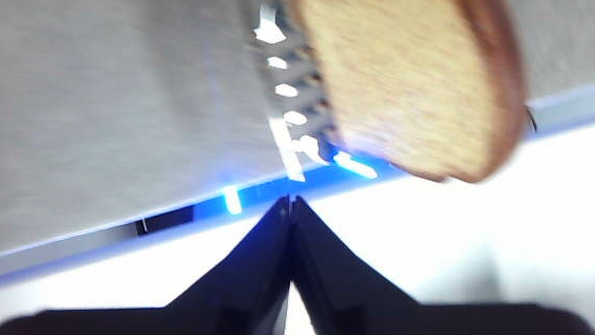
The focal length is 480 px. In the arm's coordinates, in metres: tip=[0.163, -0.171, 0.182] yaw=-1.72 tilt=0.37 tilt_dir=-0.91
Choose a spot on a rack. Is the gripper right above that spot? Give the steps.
Rack: pixel (287, 88)
Spot straight below the gripper: (217, 132)
Offset right in the picture ≈ 0.045 m
Offset up in the picture ≈ 0.028 m
Picture right, in the arm's axes = (cos(yaw), sin(yaw)) = (cos(-1.72), sin(-1.72)) = (-0.149, -0.989)
Picture up, in the arm's axes = (-sin(yaw), cos(yaw)) = (0.989, -0.149)
Move = offset right * picture right + offset up * picture up = 0.045 * (-0.149, -0.989) + 0.028 * (0.989, -0.149) = (0.021, -0.049) m
Goal = tip + move = (0.163, -0.171) + (0.021, -0.049) = (0.184, -0.220) m
Length of the move = sqrt(0.021^2 + (-0.049)^2) = 0.053 m
Lined up (within 0.02 m)? 0.053 >= 0.02, so no
